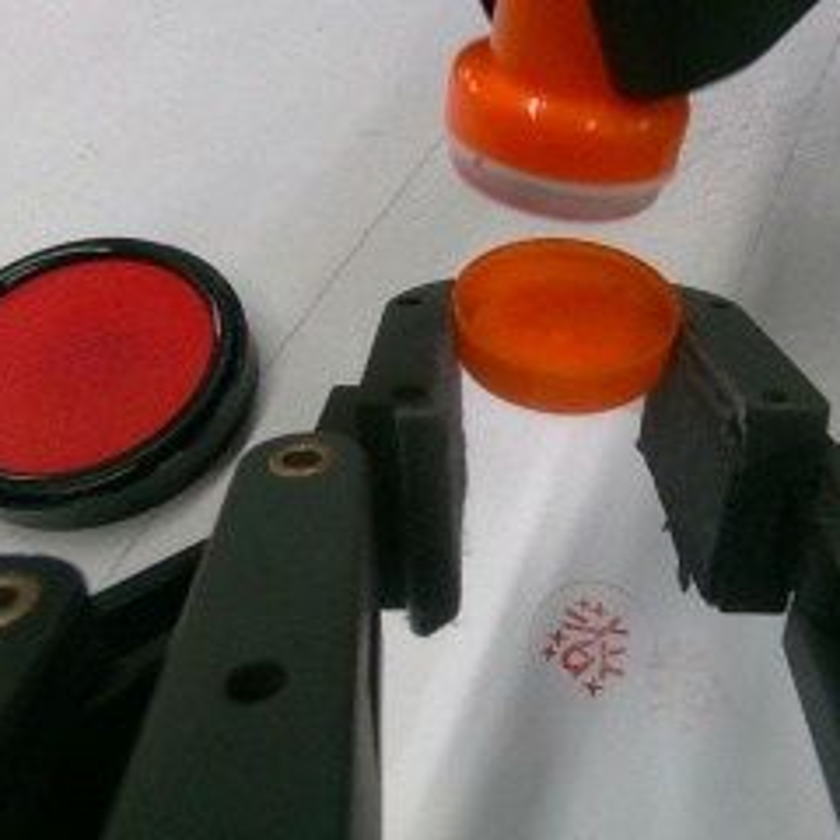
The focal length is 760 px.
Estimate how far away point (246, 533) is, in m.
0.07
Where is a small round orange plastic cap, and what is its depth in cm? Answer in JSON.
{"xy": [561, 306], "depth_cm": 8.7}
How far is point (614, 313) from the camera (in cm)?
8.7
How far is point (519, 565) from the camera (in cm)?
15.1
